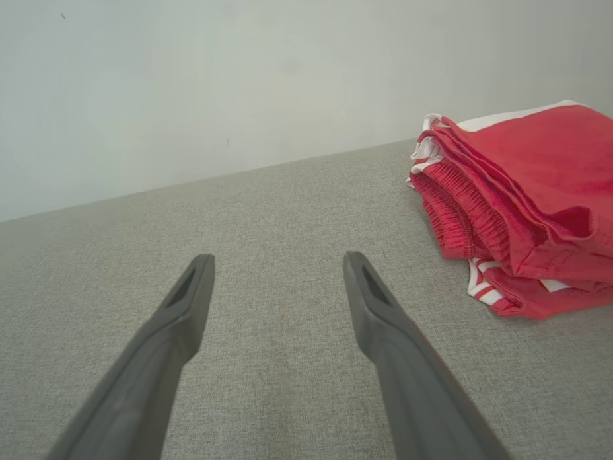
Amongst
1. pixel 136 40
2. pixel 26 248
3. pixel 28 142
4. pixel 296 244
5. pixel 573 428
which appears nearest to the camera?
pixel 573 428

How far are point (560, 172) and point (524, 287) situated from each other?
95 millimetres

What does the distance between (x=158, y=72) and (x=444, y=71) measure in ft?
1.537

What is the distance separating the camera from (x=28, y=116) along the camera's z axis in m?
0.555

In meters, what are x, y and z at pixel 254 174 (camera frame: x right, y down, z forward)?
(-0.071, -0.076, 0.448)

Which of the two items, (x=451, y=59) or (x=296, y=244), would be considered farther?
(x=451, y=59)

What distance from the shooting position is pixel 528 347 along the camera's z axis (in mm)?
180

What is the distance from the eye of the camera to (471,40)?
20.88 inches

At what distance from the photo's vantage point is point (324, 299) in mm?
228

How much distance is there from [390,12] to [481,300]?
18.78 inches

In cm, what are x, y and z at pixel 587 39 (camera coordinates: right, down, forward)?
(44.8, -30.4, 53.3)

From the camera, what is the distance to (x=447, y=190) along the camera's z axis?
236 mm

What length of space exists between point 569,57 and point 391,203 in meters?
0.493

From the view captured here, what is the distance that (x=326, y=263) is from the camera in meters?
0.257

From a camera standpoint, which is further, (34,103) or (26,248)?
(34,103)

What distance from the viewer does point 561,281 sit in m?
0.195

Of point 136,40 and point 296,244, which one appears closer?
point 296,244

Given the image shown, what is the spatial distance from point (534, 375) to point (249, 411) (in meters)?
0.156

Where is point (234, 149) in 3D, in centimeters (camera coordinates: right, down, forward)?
(-13.3, -15.0, 60.7)

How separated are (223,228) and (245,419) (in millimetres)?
193

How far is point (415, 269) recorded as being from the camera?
238mm

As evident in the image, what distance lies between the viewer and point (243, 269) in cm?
26.5

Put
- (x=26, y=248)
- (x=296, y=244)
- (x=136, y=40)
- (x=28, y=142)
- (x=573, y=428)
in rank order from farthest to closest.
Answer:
1. (x=28, y=142)
2. (x=136, y=40)
3. (x=26, y=248)
4. (x=296, y=244)
5. (x=573, y=428)
